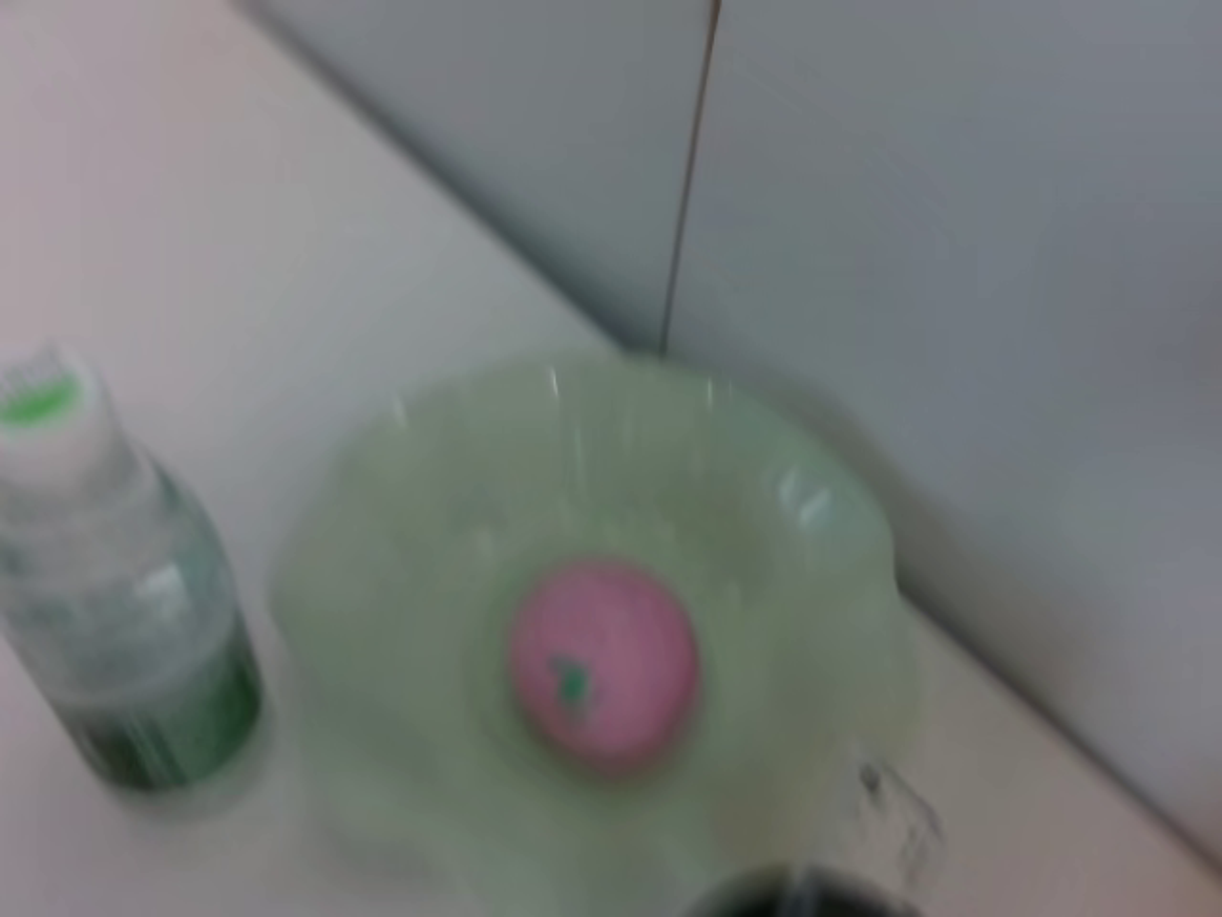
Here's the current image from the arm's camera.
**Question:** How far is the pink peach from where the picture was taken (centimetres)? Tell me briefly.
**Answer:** The camera is 38.0 centimeters from the pink peach.

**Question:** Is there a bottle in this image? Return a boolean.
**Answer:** true

